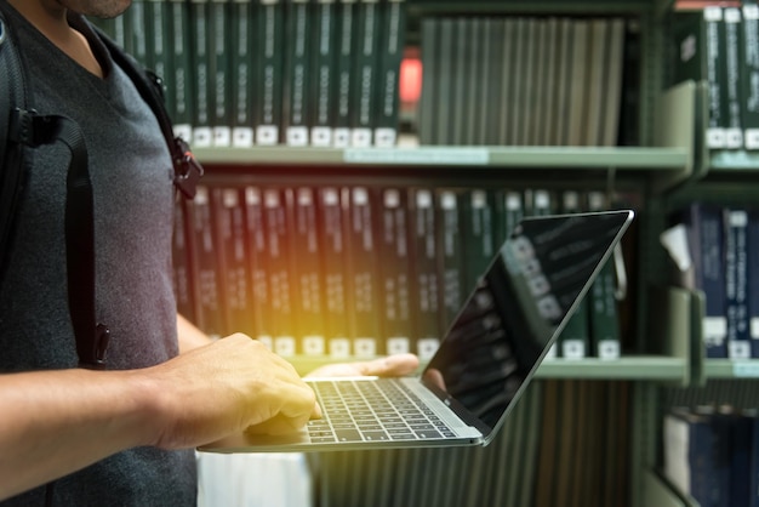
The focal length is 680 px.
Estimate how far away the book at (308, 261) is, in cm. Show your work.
Endpoints: (303, 187), (312, 356)
True span ≈ 35.0 cm
Span in pixels = sqrt((312 - 303)^2 + (356 - 187)^2) = 169 px
Distance from the camera = focal length * true span / span in pixels = 680 * 35.0 / 169 = 140.8 cm
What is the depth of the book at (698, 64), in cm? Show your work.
Endpoints: (707, 7), (710, 126)
True span ≈ 24.4 cm
Span in pixels = sqrt((710 - 707)^2 + (126 - 7)^2) = 119 px
Distance from the camera = focal length * true span / span in pixels = 680 * 24.4 / 119 = 139.4 cm
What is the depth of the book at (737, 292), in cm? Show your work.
Endpoints: (735, 210), (739, 358)
True span ≈ 30.7 cm
Span in pixels = sqrt((739 - 735)^2 + (358 - 210)^2) = 148 px
Distance from the camera = focal length * true span / span in pixels = 680 * 30.7 / 148 = 141.1 cm
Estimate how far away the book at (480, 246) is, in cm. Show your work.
Endpoints: (470, 190), (473, 286)
True span ≈ 20.2 cm
Span in pixels = sqrt((473 - 470)^2 + (286 - 190)^2) = 96 px
Distance from the camera = focal length * true span / span in pixels = 680 * 20.2 / 96 = 143.1 cm
